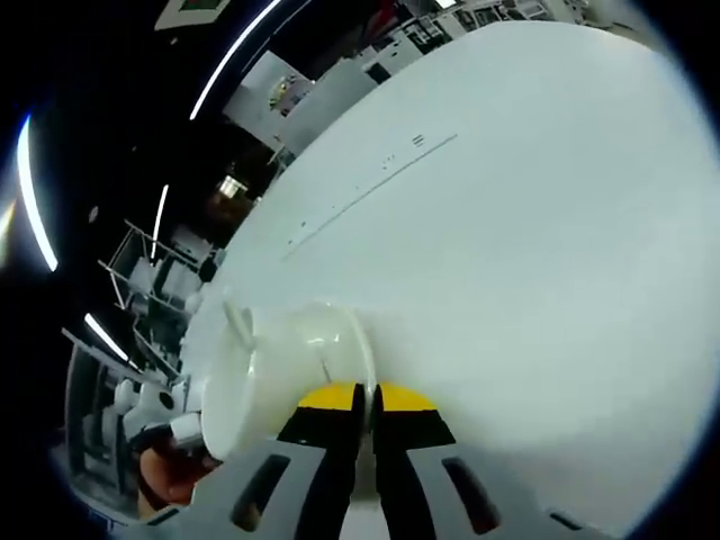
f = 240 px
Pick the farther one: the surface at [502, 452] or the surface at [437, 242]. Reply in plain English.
I think the surface at [437, 242].

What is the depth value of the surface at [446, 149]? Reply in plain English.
Its depth is about 19.1 centimeters.

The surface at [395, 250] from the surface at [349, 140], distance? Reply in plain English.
About 35.1 centimeters.

